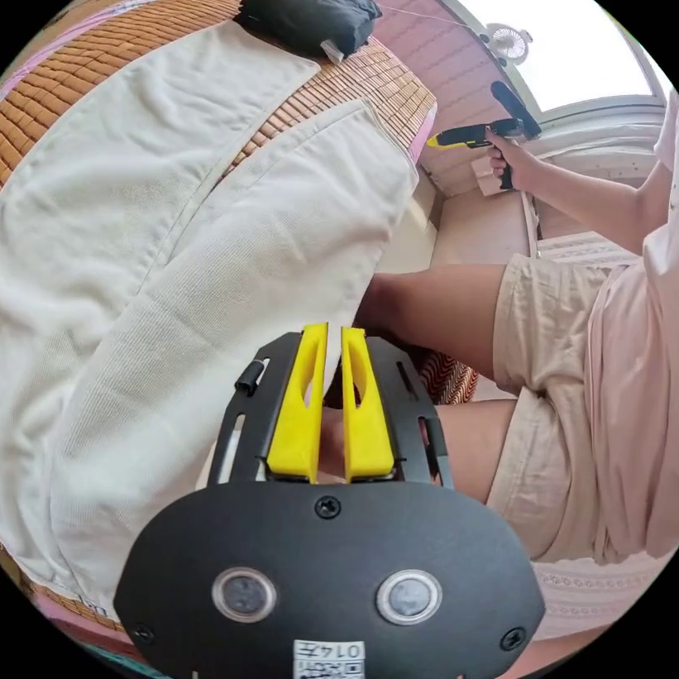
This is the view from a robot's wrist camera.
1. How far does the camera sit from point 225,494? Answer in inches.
I'd say 1.9 inches.
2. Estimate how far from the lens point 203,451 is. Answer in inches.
6.8 inches.
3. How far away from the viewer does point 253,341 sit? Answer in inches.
Depth: 7.7 inches.
